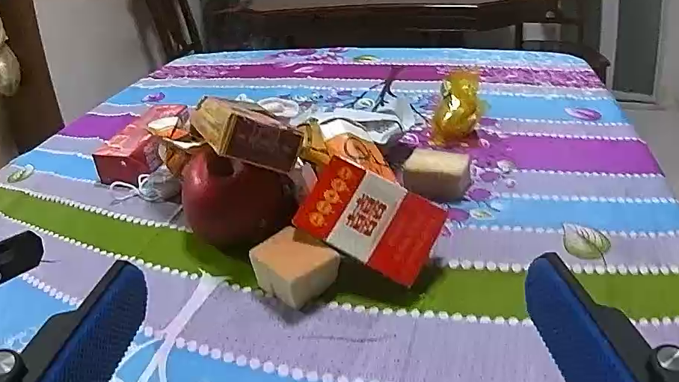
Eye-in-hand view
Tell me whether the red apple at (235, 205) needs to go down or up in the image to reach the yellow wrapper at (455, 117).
up

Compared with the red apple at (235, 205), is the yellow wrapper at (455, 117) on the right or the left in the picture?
right

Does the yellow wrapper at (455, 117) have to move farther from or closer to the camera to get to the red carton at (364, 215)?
closer

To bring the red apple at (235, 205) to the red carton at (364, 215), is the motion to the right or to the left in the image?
right

